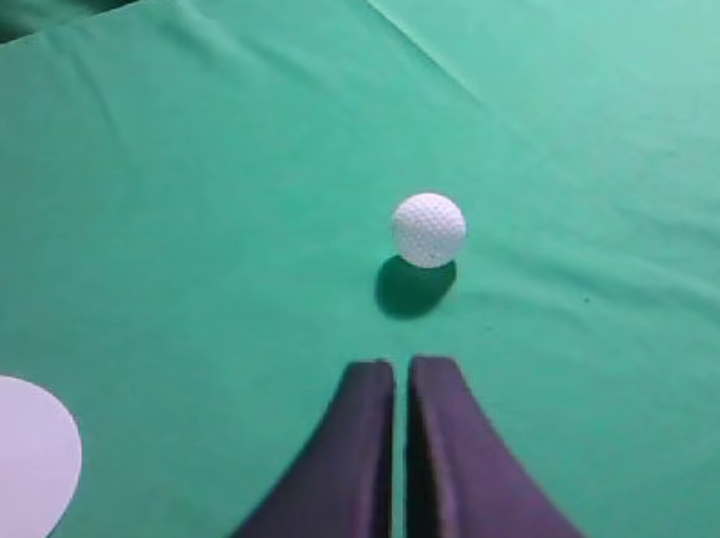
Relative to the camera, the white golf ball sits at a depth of 18 in.
